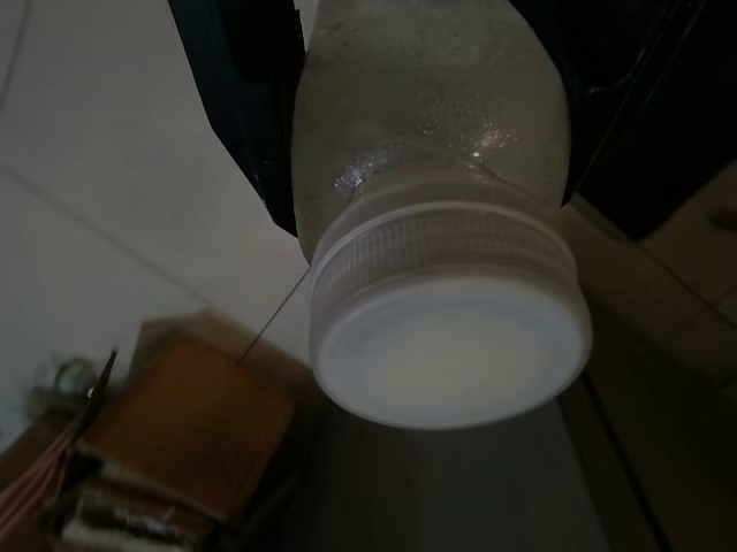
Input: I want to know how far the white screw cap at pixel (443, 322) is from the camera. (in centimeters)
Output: About 6.0 cm.
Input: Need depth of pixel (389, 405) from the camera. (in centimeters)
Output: About 7.5 cm.
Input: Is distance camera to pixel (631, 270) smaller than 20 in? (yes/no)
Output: No.
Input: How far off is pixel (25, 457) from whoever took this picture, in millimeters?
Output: About 840 mm.
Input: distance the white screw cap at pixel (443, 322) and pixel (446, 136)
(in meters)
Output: About 0.029 m.
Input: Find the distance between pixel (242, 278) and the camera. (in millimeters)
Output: About 853 mm.
